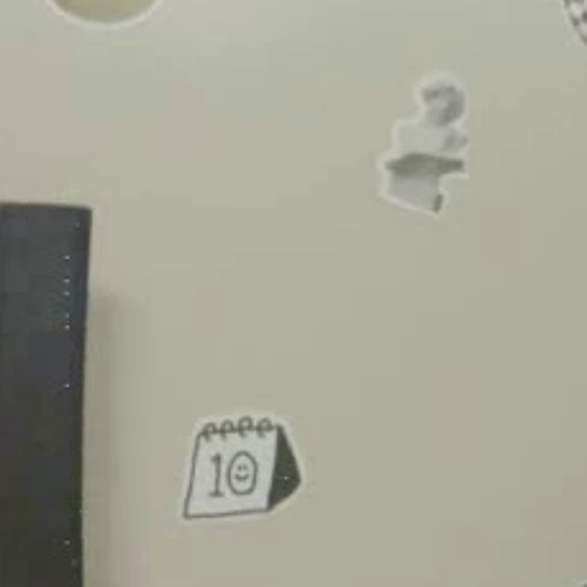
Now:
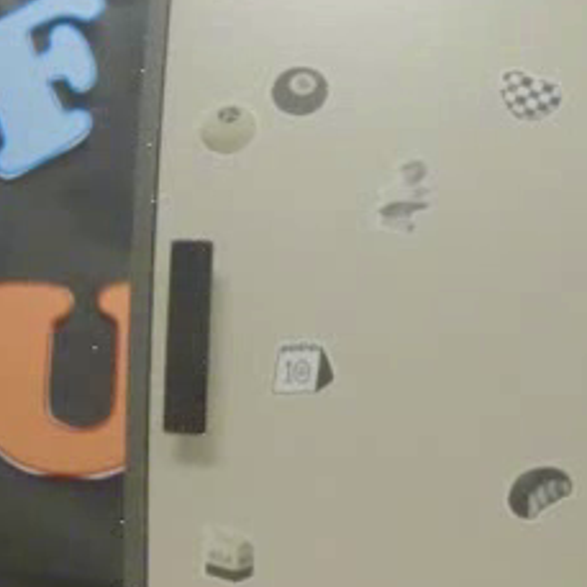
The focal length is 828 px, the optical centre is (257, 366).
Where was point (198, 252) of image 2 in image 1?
[74, 245]
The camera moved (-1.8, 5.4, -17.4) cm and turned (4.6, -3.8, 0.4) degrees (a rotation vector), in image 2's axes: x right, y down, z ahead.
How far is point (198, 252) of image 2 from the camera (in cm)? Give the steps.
In image 1: (74, 245)
Lens distortion: too large to triangulate
Estimated depth: about 53.9 cm
